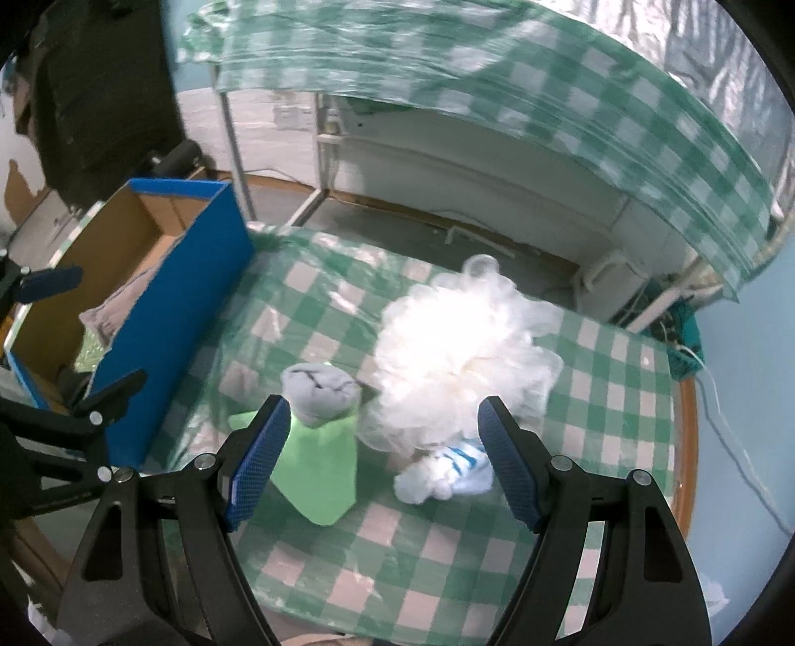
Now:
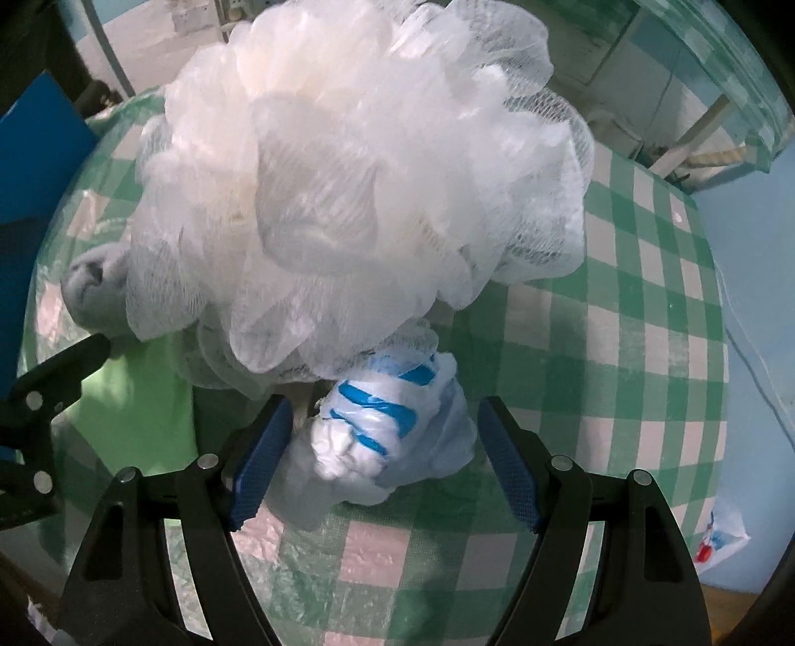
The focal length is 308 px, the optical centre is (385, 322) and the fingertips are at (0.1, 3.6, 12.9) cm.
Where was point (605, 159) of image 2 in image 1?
[594, 330]
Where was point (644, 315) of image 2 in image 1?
[604, 429]
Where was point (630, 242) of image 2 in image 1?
[602, 385]
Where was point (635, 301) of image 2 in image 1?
[599, 421]
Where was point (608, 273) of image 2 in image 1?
[582, 405]
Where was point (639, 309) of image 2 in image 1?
[601, 426]
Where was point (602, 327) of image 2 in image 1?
[573, 436]
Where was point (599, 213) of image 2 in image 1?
[583, 369]
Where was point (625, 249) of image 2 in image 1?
[597, 389]
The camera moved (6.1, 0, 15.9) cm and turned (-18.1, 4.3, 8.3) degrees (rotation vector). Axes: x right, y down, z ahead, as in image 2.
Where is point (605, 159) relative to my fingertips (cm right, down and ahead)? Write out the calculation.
Same point in image 1: (594, 330)
Lens distortion: too large to triangulate
Depth ~ 18.0 cm
Right of the camera ~ 18.5 cm
Down from the camera ~ -13.6 cm
Offset = (right, down, depth) - fingertips = (18.5, -13.6, 18.0) - (0.1, 3.6, 12.9) = (18.4, -17.2, 5.1) cm
If I closed now, would that point be between the fingertips? no
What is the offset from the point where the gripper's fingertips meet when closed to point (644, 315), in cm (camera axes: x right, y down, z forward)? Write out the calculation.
Same point in image 1: (604, 429)
Lens distortion: too large to triangulate
Depth ~ 16.5 cm
Right of the camera ~ 18.9 cm
Down from the camera ~ -0.5 cm
Offset = (right, down, depth) - fingertips = (18.9, -0.5, 16.5) - (0.1, 3.6, 12.9) = (18.8, -4.1, 3.6) cm
If I closed now, would that point be between the fingertips? no
